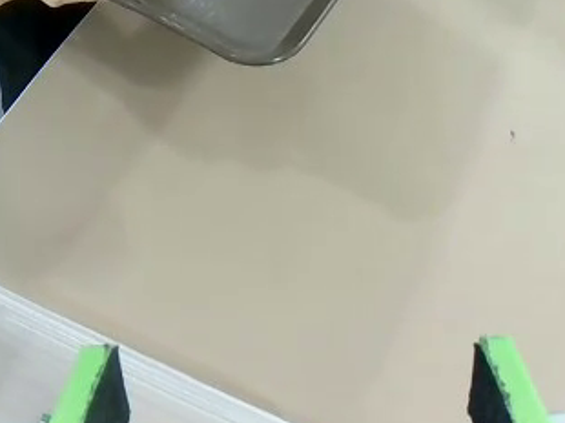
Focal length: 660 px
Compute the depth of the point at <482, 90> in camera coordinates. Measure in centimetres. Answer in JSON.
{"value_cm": 62}
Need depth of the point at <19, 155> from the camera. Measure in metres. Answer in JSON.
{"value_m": 0.51}
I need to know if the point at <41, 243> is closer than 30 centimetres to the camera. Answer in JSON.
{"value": false}
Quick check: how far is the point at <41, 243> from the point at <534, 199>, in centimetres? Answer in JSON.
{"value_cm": 44}
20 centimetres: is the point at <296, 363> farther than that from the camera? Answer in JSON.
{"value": true}
